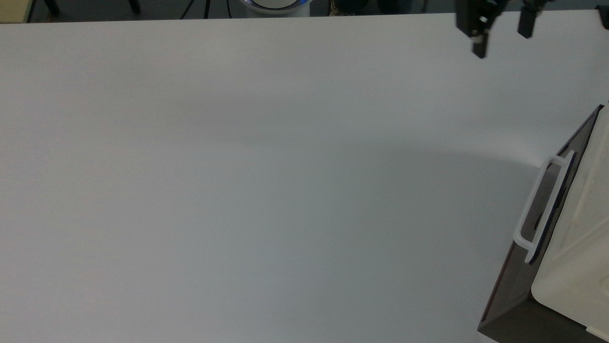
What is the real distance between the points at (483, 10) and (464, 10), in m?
0.034
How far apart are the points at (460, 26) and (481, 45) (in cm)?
4.0
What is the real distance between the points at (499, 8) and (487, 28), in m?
0.028
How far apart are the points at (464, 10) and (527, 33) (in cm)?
12.0
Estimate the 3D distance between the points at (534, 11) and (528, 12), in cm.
0.8
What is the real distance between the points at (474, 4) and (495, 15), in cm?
3.7
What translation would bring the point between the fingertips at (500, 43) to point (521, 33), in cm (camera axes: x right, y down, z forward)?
2.8, -1.5, 0.5
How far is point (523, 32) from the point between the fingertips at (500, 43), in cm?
3.2
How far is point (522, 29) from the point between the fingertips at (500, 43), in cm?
3.3
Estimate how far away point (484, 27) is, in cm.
59.3
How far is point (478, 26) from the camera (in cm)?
59.5
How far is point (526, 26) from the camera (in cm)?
63.4
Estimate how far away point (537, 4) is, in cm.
60.3
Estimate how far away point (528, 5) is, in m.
0.615
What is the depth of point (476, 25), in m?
0.585
